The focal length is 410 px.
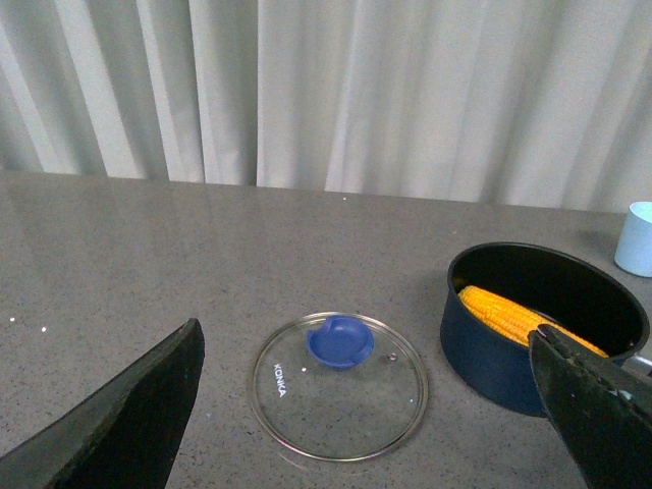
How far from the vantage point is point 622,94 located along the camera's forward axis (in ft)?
1.991

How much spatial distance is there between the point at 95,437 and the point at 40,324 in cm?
48.3

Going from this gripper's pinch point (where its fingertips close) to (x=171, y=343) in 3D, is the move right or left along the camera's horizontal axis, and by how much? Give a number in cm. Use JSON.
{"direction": "left", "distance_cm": 4.2}

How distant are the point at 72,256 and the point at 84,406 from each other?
592 mm

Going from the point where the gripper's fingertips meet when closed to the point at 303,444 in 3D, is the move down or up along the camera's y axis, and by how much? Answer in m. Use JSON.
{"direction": "down", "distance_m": 0.137}

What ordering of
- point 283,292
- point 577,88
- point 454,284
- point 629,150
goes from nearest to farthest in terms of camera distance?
point 454,284 → point 283,292 → point 577,88 → point 629,150

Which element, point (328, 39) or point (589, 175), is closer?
point (328, 39)

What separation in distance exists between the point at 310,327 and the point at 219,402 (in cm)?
12.5

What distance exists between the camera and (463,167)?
70.6cm

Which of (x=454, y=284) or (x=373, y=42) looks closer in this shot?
(x=454, y=284)

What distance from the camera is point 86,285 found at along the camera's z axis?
0.511 m

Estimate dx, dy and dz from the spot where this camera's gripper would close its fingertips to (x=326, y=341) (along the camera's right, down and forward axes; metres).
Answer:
(-0.007, 0.060, 0.263)

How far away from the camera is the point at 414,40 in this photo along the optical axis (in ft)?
2.010

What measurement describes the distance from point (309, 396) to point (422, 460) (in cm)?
11.0

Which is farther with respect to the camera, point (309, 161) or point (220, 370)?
point (309, 161)

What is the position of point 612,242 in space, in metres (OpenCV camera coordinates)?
(0.441, -0.012, 0.616)

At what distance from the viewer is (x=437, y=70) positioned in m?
0.616

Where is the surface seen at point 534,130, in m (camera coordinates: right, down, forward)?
(0.337, -0.193, 0.650)

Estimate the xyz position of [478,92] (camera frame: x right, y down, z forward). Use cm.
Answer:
(24.0, -24.8, 63.3)

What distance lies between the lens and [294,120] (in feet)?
2.229

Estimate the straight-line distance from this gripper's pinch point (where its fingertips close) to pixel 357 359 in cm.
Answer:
25.5

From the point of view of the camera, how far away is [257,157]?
75.6 cm

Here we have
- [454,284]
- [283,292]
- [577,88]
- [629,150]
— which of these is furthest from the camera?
[629,150]

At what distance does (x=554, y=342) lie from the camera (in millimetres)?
90

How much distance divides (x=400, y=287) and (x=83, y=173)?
0.699 meters

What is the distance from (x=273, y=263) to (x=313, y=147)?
0.878 feet

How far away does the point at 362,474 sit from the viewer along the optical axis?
1.023ft
